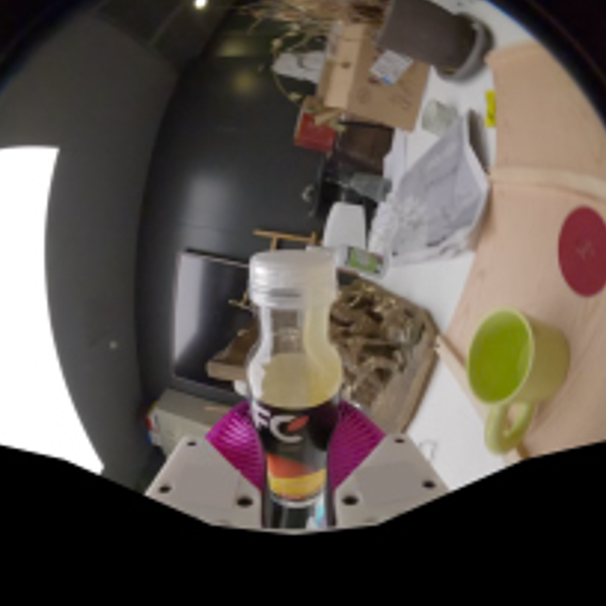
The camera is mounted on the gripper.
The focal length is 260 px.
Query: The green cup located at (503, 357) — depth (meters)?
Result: 0.177 meters.
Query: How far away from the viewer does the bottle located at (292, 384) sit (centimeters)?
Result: 10.3 centimeters.
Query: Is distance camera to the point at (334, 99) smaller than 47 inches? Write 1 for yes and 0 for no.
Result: 1
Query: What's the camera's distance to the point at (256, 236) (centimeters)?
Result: 232.0 centimeters.
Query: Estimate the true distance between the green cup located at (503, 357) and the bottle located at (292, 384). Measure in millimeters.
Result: 201 millimeters.
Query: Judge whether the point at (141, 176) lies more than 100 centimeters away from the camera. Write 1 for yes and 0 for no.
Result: 1
